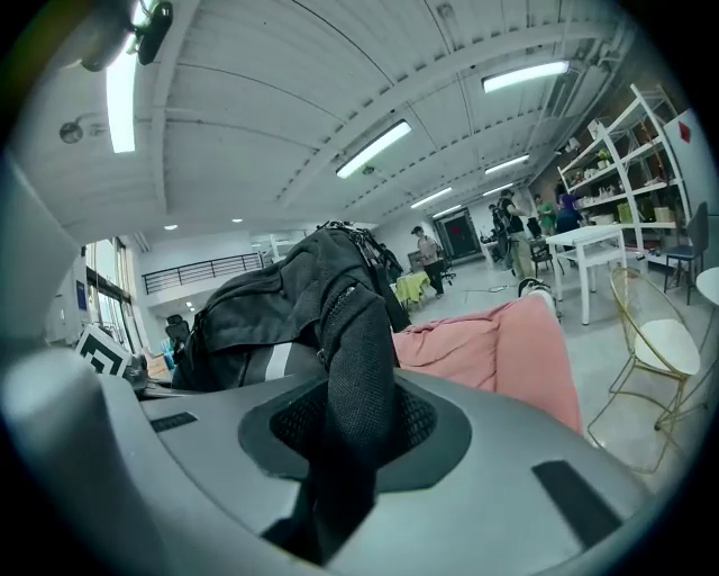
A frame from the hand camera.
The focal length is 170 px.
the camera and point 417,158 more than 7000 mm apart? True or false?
false

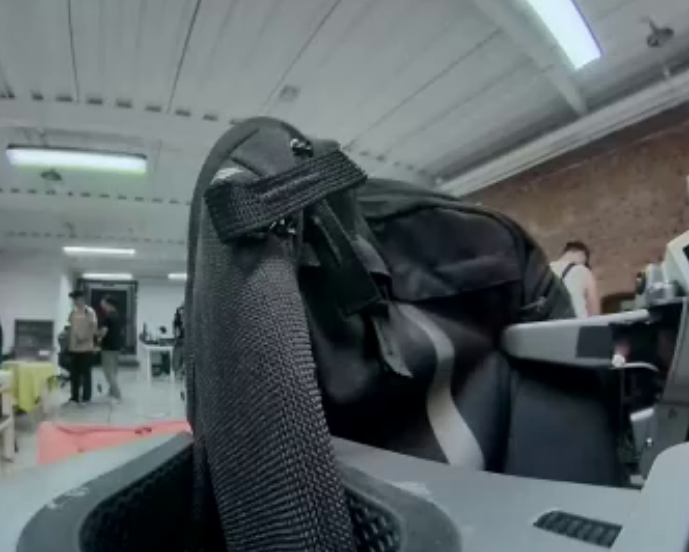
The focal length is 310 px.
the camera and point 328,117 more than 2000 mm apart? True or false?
true

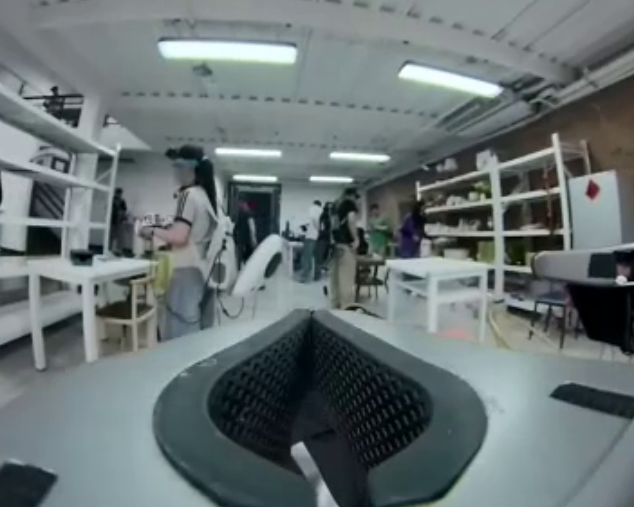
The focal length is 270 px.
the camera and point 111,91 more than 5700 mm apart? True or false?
false

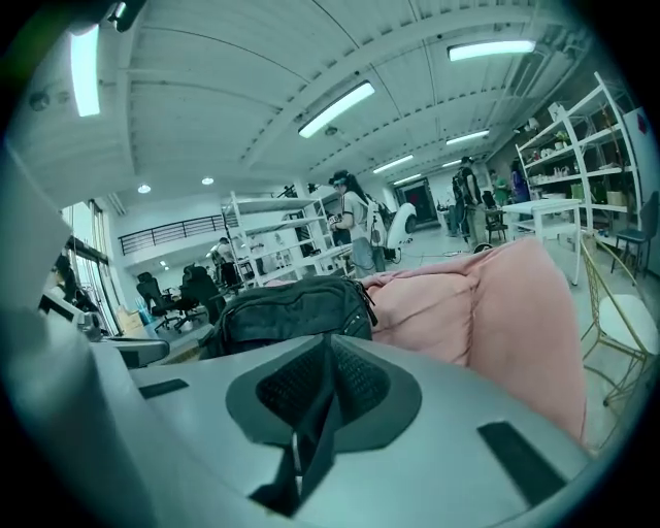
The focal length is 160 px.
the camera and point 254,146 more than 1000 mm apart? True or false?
true

